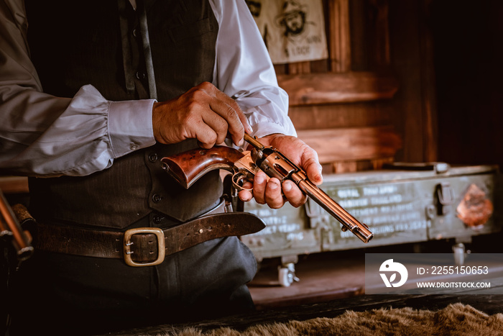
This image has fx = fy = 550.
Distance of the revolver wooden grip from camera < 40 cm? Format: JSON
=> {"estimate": false}
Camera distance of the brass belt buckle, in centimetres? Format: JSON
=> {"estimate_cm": 79.4}
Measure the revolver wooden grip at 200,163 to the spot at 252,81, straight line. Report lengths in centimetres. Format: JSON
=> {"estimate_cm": 18.7}
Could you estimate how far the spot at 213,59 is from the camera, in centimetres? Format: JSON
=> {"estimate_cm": 88.9}
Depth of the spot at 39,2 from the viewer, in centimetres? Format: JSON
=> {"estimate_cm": 81.0}
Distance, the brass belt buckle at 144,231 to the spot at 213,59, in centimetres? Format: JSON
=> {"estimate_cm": 29.6}
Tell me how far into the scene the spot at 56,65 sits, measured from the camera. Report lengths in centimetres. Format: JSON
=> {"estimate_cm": 81.6}
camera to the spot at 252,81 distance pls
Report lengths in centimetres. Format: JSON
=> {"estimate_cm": 90.5}
